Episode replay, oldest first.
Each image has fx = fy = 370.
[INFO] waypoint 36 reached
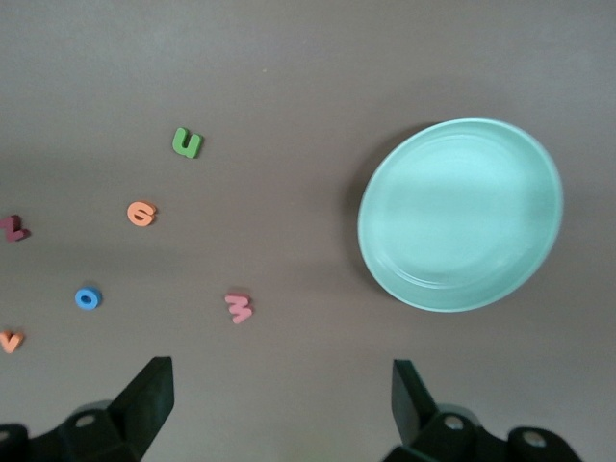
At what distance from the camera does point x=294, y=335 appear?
Depth: 0.435 meters.
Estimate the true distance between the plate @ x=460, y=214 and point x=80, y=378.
My estimate is 0.485 meters.
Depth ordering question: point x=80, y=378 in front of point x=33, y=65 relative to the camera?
no
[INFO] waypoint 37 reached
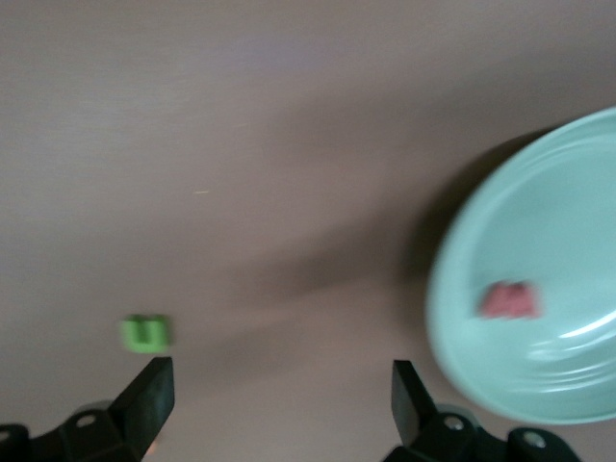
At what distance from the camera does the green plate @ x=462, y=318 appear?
Roughly 0.233 meters.
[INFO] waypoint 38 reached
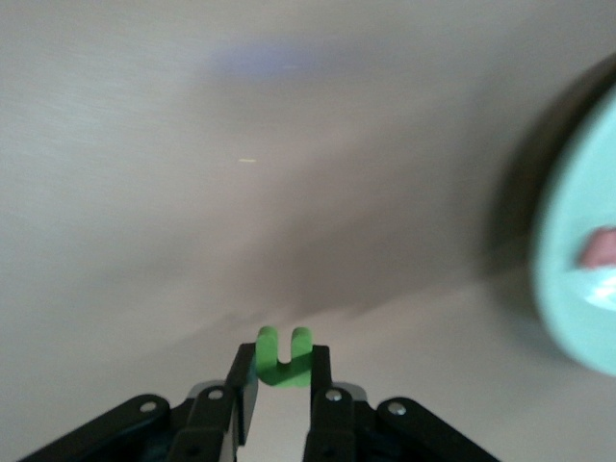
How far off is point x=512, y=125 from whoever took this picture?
Estimated at 0.176 meters.
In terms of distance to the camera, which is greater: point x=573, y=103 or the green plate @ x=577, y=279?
The green plate @ x=577, y=279.
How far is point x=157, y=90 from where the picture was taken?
Close to 0.155 meters.
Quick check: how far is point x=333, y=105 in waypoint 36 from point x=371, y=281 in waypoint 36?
approx 0.190 meters
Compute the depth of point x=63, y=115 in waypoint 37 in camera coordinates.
Close to 0.197 meters.
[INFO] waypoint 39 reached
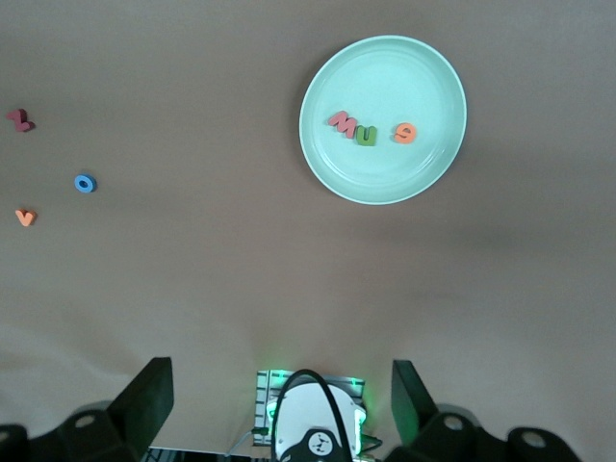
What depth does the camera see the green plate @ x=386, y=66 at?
Estimated at 0.430 meters.
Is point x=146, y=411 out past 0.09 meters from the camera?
yes
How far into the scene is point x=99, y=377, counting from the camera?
Roughly 0.691 meters.
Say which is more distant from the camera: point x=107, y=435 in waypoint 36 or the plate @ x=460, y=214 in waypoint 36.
the plate @ x=460, y=214 in waypoint 36
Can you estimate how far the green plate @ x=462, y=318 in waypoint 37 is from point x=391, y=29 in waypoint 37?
The distance is about 0.172 meters.
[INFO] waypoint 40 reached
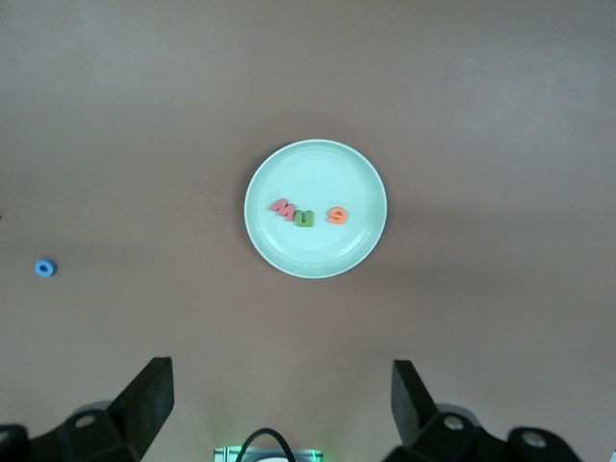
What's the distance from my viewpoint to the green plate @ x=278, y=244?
0.547 meters.
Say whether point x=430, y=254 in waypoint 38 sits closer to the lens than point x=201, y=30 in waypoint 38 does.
no
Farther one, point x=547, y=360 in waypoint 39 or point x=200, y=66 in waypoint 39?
point x=547, y=360 in waypoint 39
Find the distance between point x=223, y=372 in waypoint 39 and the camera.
That's 0.674 meters.
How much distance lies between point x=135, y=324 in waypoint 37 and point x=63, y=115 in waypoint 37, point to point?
Around 0.128 meters.
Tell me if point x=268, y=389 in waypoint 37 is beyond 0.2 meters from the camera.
yes
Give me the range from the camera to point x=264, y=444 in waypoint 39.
The camera is 0.762 meters from point x=264, y=444 in waypoint 39.
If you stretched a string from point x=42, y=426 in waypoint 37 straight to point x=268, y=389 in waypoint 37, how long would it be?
0.163 meters
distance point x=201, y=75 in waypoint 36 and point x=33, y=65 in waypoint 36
Best guess: 0.155 meters.
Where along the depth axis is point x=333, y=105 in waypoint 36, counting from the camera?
Roughly 0.353 meters.
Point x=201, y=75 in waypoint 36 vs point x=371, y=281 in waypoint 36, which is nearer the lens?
I'd say point x=201, y=75 in waypoint 36.
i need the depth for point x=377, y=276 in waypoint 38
Its depth is about 0.199 meters.
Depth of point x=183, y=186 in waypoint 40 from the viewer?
I'd estimate 0.522 meters.
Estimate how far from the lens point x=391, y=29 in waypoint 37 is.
Somewhere near 0.188 meters.
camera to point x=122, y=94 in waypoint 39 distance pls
Somewhere near 0.458 meters.
